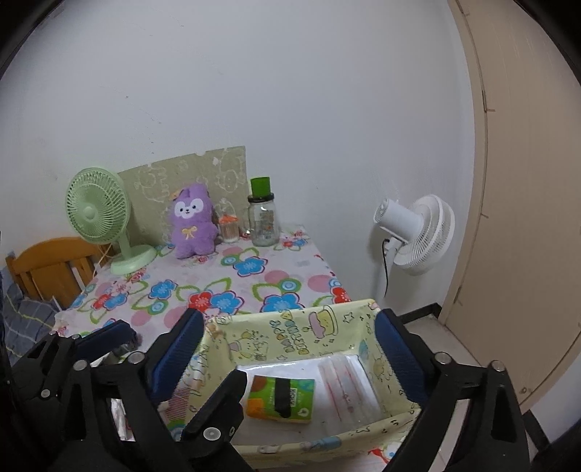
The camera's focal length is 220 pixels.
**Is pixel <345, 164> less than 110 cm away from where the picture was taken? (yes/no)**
Yes.

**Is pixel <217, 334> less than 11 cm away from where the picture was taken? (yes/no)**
No.

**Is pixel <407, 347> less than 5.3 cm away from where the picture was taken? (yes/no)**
No.

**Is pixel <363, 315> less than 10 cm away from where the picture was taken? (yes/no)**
No.

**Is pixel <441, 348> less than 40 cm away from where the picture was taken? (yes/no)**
No.

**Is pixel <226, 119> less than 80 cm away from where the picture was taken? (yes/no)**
Yes.

